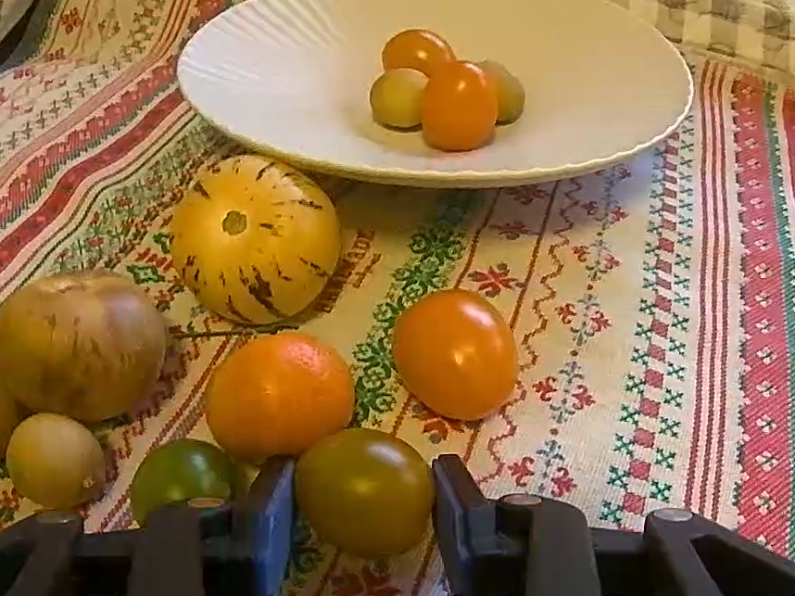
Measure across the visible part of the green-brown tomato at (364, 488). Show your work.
Physical size ≈ 2.6 cm
Edge pixels: (360, 429), (369, 558)
Size in the image = √((369 - 360)² + (558 - 429)²) = 129 px
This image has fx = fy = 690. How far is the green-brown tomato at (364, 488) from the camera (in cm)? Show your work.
Depth = focal length · physical size / size in the image = 690 · 2.6 / 129 = 13.9 cm
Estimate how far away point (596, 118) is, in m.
0.255
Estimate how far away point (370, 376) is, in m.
0.202
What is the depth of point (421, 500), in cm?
12.9
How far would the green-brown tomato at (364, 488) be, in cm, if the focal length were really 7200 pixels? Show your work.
Depth = focal length · physical size / size in the image = 7200 · 2.6 / 129 = 145.1 cm
